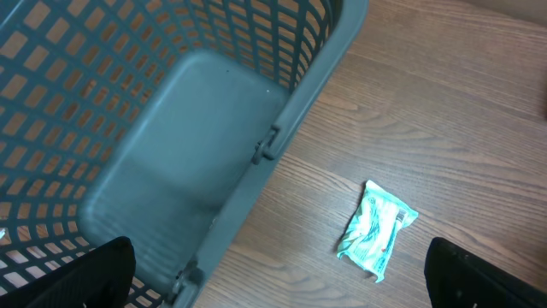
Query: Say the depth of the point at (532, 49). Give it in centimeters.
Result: about 46.3 cm
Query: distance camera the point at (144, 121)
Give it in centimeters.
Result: about 46.5 cm
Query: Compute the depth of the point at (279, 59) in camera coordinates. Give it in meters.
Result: about 0.383 m
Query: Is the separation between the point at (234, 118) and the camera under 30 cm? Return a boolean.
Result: false
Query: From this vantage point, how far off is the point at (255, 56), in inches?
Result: about 16.3 in
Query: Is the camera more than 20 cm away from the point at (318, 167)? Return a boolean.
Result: true
